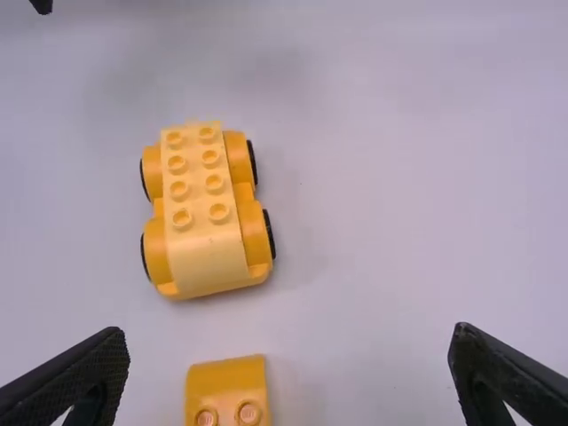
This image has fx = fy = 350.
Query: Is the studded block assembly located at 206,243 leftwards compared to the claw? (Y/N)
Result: Y.
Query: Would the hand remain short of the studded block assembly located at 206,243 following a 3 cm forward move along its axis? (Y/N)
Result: Y.
